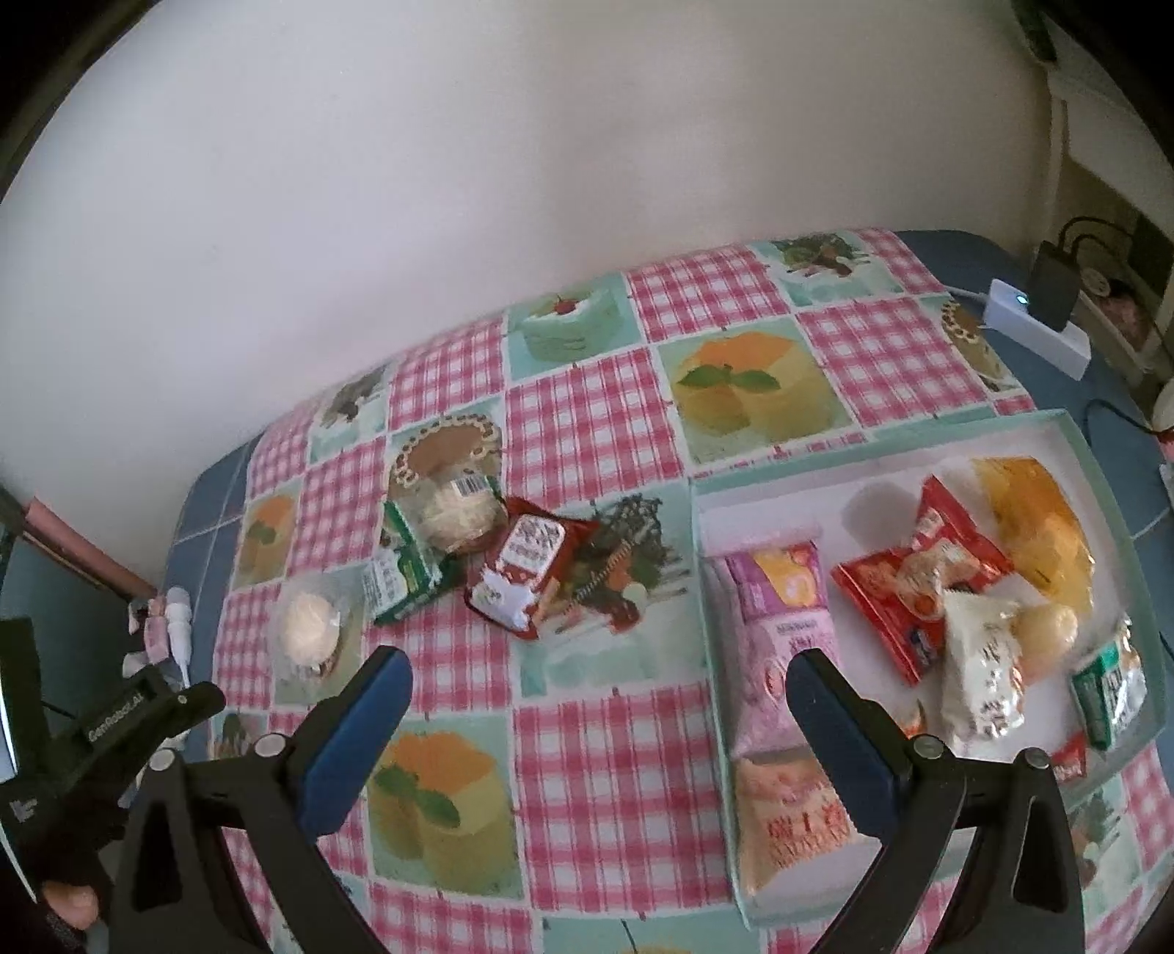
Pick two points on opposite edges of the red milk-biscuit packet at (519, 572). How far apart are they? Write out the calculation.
Real size ≈ 7.0 cm
Edge pixels: (493, 621), (551, 514)
Size in the image = sqrt((551 - 493)^2 + (621 - 514)^2) = 122 px
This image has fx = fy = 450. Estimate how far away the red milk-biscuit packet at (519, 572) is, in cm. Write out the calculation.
Distance = focal length * real size / size in the image = 450 * 7.0 / 122 = 25.8 cm
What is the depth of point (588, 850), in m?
0.189
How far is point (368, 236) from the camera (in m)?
0.342
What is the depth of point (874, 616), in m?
0.188
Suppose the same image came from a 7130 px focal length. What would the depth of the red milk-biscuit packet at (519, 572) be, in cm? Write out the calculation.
Distance = focal length * real size / size in the image = 7130 * 7.0 / 122 = 409.1 cm
